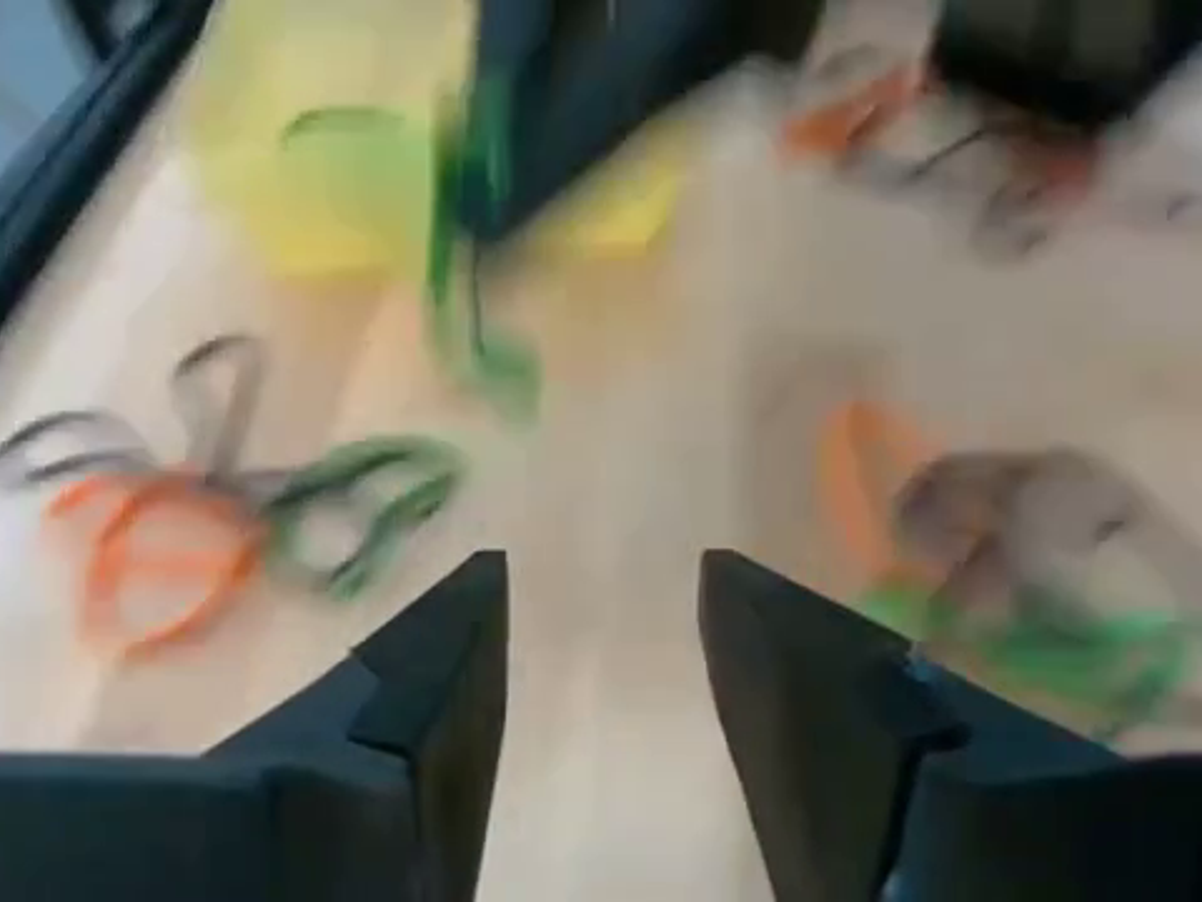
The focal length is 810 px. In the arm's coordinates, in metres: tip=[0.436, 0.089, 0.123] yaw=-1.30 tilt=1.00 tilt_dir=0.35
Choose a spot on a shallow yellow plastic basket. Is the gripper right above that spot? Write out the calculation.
Shallow yellow plastic basket: pixel (321, 189)
Where the gripper would land: (632, 822)
Gap right in the image ~ -0.097 m
Gap up in the image ~ 0.207 m
Image right, in the arm's axes = (cos(yaw), sin(yaw)) = (cos(-1.30), sin(-1.30)) = (0.267, -0.964)
Image up, in the arm's axes = (-sin(yaw), cos(yaw)) = (0.964, 0.267)
Move = gap right * image right + gap up * image up = -0.097 * (0.267, -0.964) + 0.207 * (0.964, 0.267) = (0.174, 0.149) m
Target = tip + move = (0.436, 0.089) + (0.174, 0.149) = (0.610, 0.238) m
Distance to move = sqrt(0.174**2 + 0.149**2) = 0.229 m
Lined up (within 0.02 m)? 0.229 >= 0.02, so no
